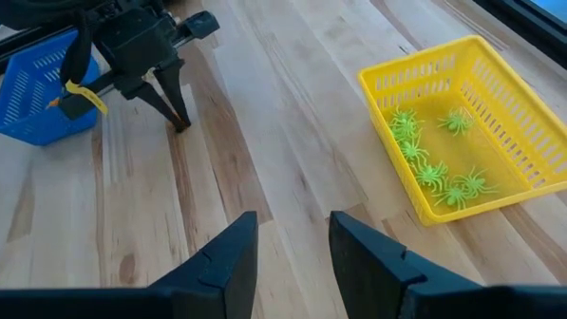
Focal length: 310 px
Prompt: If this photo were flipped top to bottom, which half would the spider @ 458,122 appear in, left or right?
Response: Right.

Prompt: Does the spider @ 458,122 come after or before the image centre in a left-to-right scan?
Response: After.

